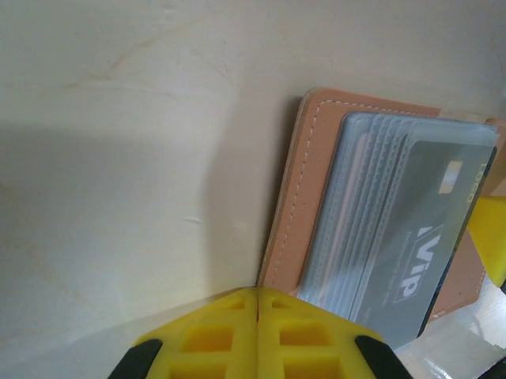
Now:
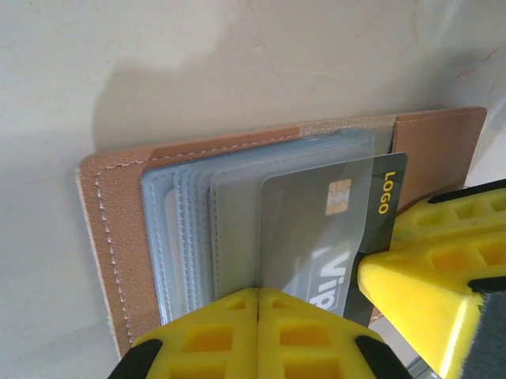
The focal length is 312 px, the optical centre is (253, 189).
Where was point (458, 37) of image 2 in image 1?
out of view
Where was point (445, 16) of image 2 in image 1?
out of view
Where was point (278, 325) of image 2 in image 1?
on the gripper
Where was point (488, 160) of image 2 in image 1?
out of view
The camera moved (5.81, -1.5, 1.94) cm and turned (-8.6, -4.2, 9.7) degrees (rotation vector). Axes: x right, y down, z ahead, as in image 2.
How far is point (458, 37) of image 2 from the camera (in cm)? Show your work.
In image 1: out of view, so can't triangulate
Depth: about 11.8 cm
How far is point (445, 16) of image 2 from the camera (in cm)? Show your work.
In image 1: out of view, so can't triangulate
Depth: about 11.0 cm
